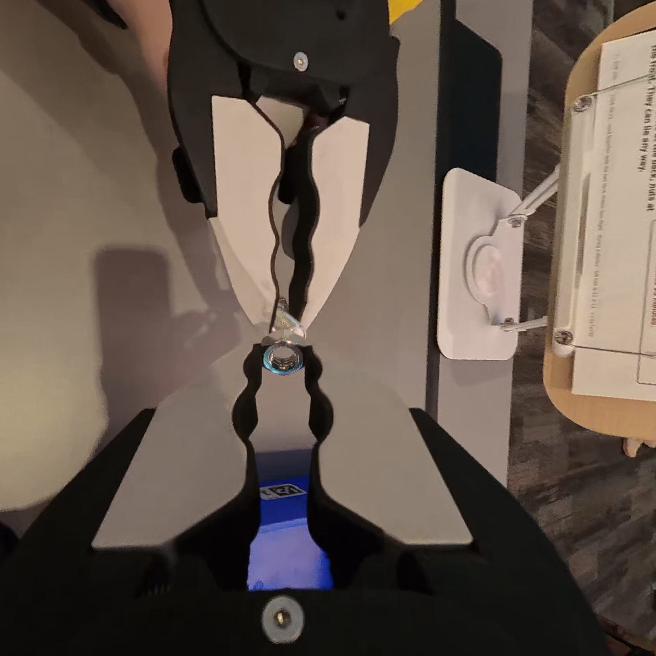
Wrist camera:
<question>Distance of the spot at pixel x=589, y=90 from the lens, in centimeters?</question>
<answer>35.7</answer>
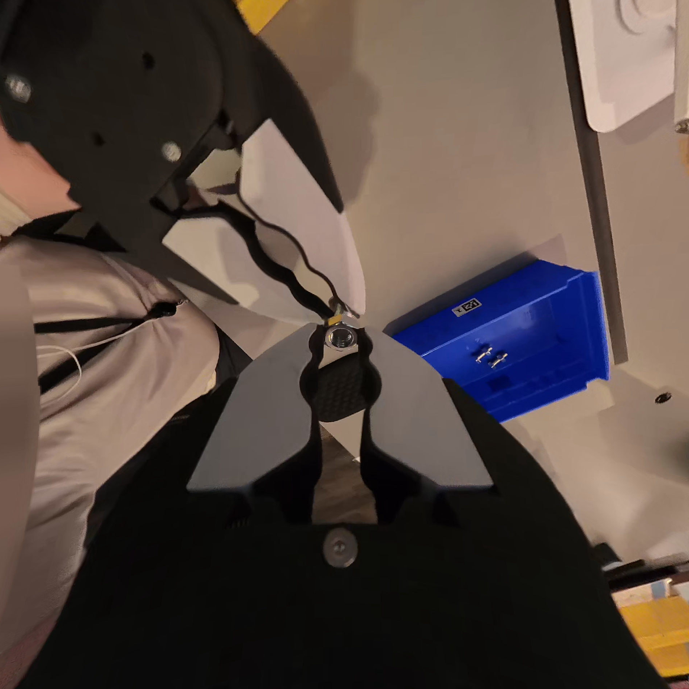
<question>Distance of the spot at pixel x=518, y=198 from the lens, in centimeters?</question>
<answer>41.0</answer>
